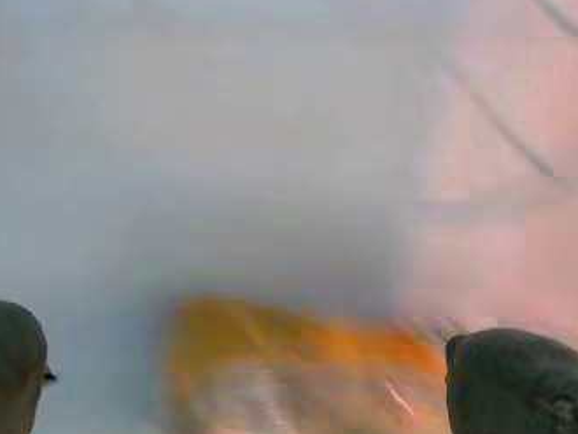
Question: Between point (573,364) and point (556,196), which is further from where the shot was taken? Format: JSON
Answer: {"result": "point (556,196)"}

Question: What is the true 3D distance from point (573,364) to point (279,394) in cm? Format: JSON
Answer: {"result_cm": 16.8}

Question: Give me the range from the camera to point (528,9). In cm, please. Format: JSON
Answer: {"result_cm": 28.6}

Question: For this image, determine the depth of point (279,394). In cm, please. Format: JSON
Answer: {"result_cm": 24.0}

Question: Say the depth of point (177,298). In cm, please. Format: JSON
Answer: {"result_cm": 27.7}

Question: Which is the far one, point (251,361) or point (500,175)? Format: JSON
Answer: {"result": "point (500,175)"}

